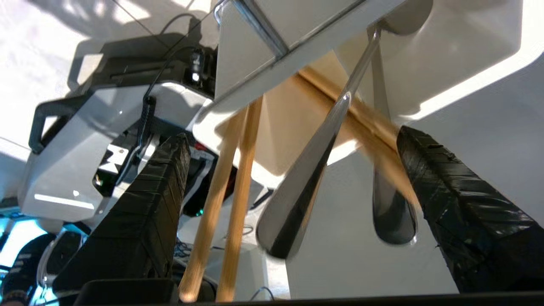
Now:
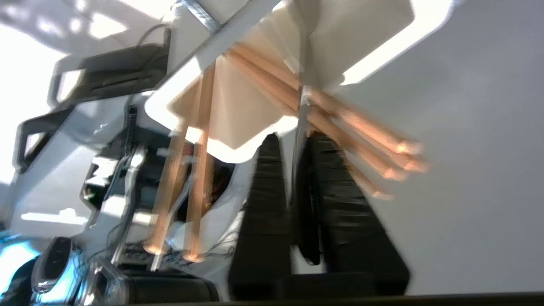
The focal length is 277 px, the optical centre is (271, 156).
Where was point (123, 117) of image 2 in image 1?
[142, 107]
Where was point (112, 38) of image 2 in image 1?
[136, 23]
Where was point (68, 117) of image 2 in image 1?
[85, 102]
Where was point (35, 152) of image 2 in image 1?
[51, 134]
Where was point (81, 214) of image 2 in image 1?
[93, 199]
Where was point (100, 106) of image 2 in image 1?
[118, 94]
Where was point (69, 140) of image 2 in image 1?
[85, 125]
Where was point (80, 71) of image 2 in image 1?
[102, 55]
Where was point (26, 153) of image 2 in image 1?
[43, 134]
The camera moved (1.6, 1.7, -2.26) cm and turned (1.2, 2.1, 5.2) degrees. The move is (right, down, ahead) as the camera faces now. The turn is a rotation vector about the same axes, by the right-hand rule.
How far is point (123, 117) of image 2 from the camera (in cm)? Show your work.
Match in image 1: (142, 107)
Lens distortion: small
Corrected for the turn = (142, 107) rotated by (-1.2, -2.1, -5.2) degrees = (126, 125)
Shift in y = 125 - 117 = 8 px, too small to triangulate
Estimated depth ≈ 54.0 cm
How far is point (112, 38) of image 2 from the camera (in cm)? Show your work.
Match in image 1: (136, 23)
Lens distortion: small
Corrected for the turn = (136, 23) rotated by (-1.2, -2.1, -5.2) degrees = (113, 41)
Shift in y = 41 - 38 = 3 px, too small to triangulate
Estimated depth ≈ 66.6 cm
